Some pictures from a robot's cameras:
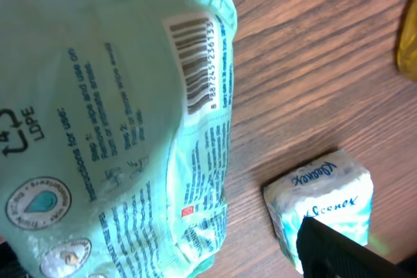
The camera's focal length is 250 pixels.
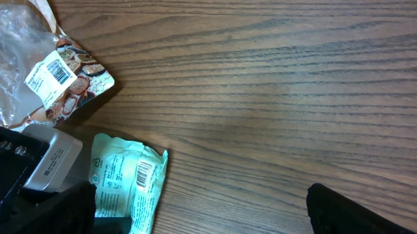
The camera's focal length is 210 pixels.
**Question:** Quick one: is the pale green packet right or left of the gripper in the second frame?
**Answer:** left

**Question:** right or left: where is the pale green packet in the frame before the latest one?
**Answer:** left

